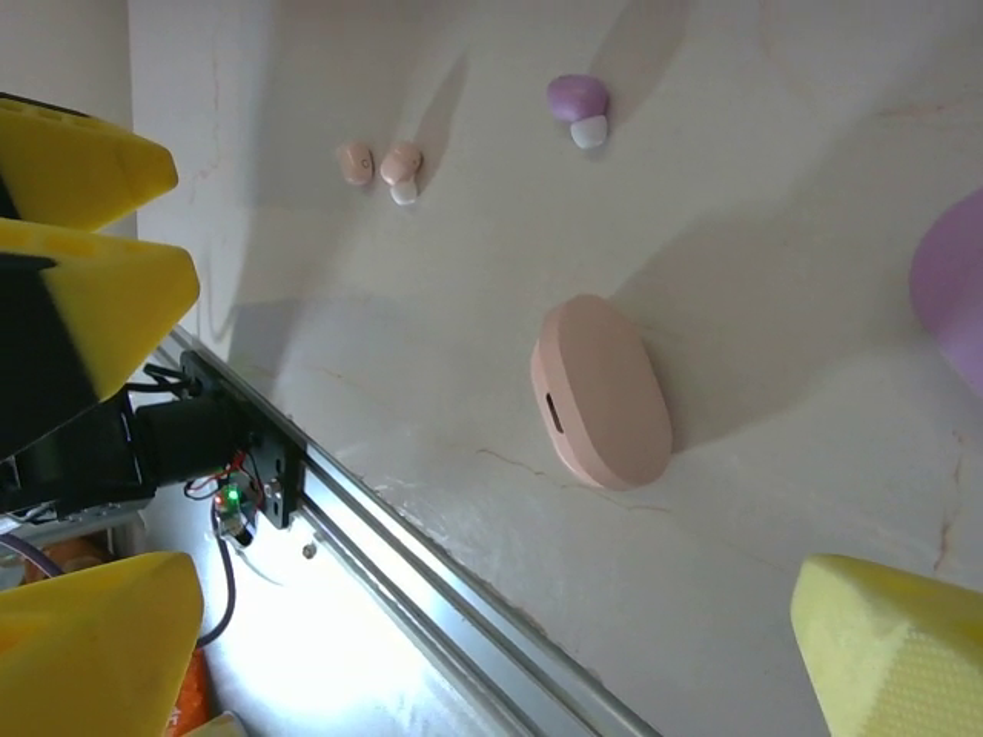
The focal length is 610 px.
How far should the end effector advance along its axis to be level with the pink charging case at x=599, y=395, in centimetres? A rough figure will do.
8
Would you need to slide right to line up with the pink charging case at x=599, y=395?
yep
